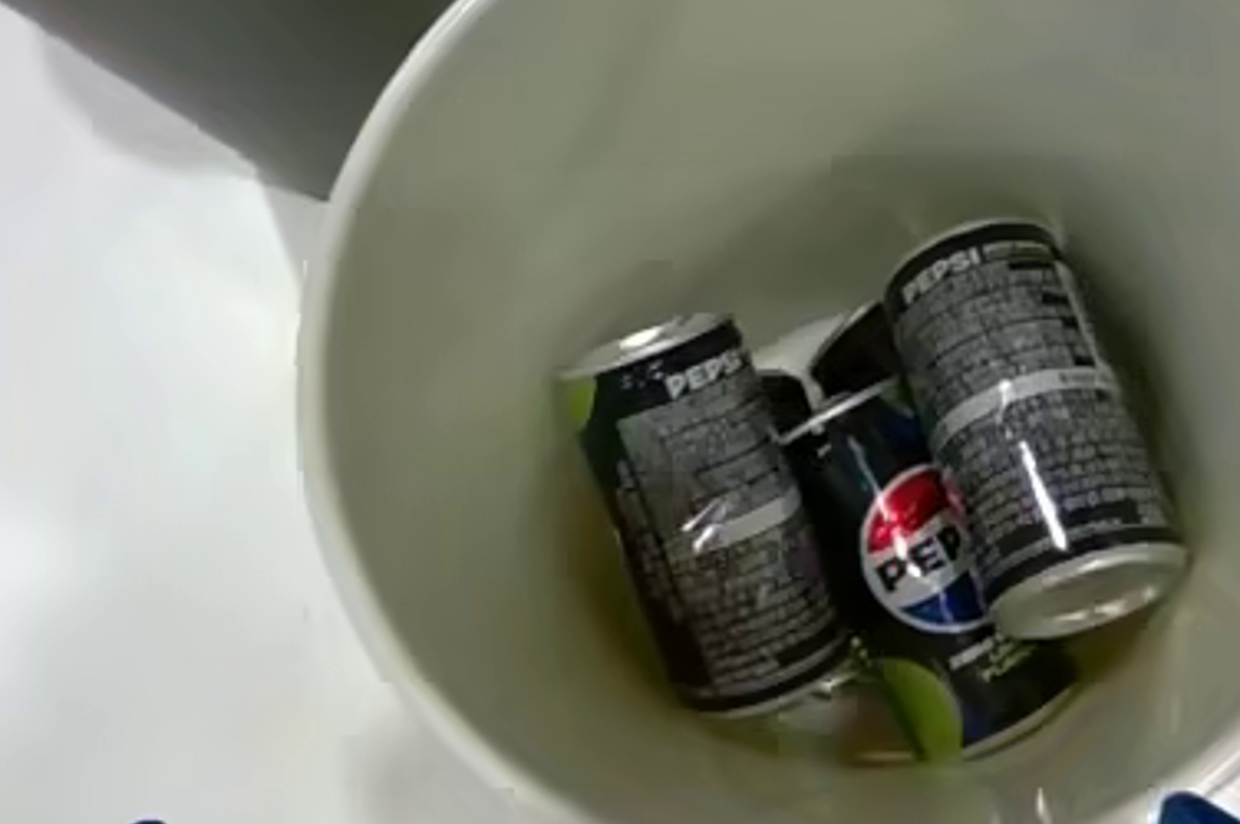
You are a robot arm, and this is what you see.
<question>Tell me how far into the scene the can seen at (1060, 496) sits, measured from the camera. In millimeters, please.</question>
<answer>309 millimeters</answer>
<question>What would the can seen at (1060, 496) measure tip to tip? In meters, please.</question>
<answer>0.107 meters</answer>
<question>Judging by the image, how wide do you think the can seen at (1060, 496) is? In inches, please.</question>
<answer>1.9 inches</answer>
